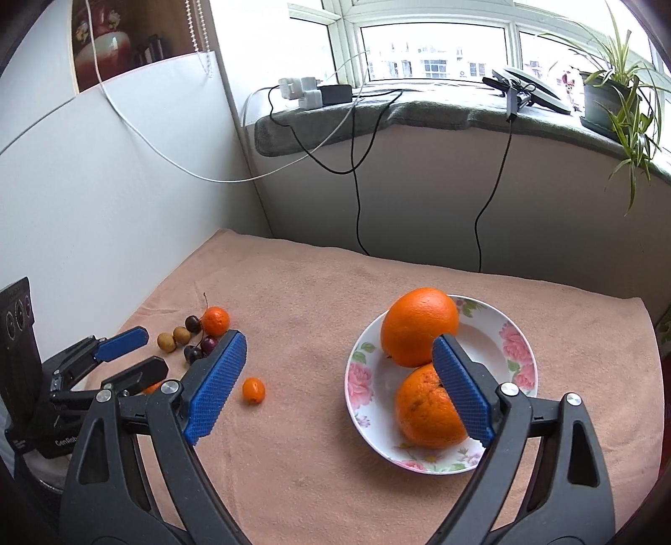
The spot at pixel [131, 323] sits 0.333 m from the camera.
In the real scene, the spot at pixel [349, 447] and the spot at pixel [277, 358] are separated by 0.128 m, point to point.
Of the spot at pixel [254, 306] and the spot at pixel [277, 358], the lower depth value goes to the spot at pixel [277, 358].
Along the camera's viewing axis, the spot at pixel [220, 437] is 0.199 m out.
The estimated depth of the spot at pixel [349, 447] from the camera is 0.184 m.
The spot at pixel [421, 267] lies at roughly 0.342 m from the camera.
A string stretched from the spot at pixel [254, 306] to the spot at pixel [421, 267] would measure 0.234 m.
Measured from the camera, the spot at pixel [133, 223] is 0.327 m away.
